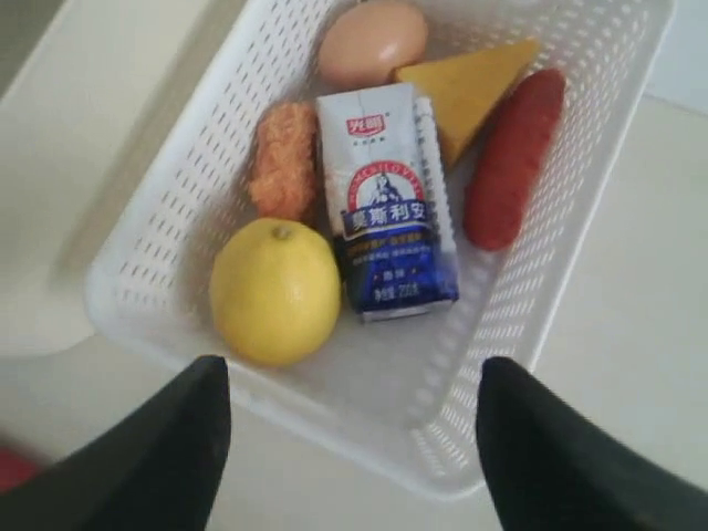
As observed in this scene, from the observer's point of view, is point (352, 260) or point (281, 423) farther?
point (352, 260)

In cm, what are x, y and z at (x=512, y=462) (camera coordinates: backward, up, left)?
(-9.9, -3.9, -2.9)

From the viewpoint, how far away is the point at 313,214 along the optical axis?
0.825 ft

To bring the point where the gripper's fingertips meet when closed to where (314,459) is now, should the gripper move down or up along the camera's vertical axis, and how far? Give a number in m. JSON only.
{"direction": "down", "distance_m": 0.065}

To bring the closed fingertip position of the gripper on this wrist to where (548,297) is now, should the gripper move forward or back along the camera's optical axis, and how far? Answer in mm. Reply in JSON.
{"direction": "forward", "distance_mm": 58}

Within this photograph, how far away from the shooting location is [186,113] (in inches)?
7.69

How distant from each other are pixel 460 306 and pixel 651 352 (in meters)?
0.089

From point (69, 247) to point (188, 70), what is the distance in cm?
7.9

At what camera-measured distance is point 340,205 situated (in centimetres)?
22.9

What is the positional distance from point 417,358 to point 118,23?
0.181 meters

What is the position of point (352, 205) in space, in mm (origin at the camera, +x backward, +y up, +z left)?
(-226, 16, -1)

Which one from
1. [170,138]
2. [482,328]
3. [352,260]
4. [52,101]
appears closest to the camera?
[52,101]

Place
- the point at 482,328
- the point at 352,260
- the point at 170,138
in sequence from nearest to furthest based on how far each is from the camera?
the point at 170,138
the point at 352,260
the point at 482,328

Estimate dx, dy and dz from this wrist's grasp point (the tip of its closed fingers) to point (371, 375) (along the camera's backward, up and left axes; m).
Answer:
(-0.135, -0.028, -0.008)

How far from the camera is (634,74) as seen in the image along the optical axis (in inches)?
7.67

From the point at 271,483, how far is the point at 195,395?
0.174 m

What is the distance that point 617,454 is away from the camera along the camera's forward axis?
0.262ft

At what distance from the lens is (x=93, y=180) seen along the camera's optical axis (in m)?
0.191

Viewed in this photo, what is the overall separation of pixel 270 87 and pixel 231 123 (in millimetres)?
31

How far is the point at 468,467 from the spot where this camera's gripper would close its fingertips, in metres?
0.074

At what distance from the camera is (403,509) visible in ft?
0.803

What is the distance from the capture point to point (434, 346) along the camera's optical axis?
256mm

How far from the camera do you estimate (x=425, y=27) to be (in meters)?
0.265

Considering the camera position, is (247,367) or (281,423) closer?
(281,423)

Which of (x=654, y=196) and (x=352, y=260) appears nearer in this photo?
(x=352, y=260)

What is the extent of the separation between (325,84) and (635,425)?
21.6 centimetres

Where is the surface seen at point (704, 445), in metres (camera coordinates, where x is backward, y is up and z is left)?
(-0.245, -0.090, -0.157)
